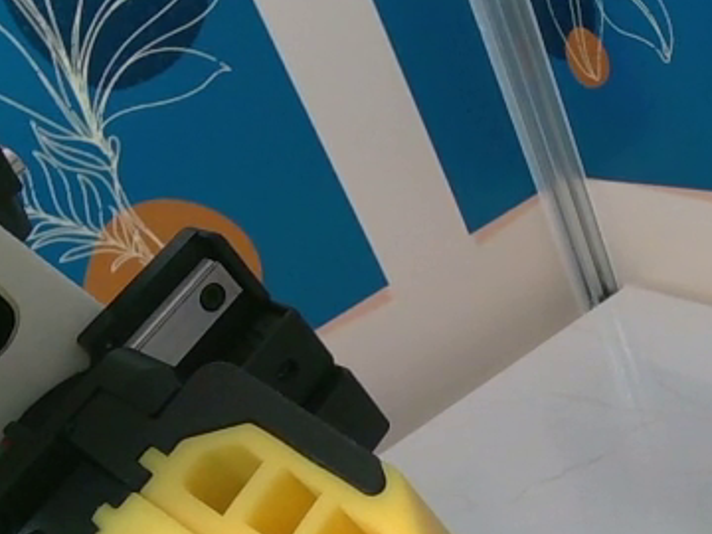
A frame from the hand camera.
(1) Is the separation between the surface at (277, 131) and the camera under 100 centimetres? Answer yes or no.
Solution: yes
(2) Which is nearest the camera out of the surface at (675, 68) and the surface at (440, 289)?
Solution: surface at (675, 68)
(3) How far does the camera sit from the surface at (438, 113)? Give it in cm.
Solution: 81.6
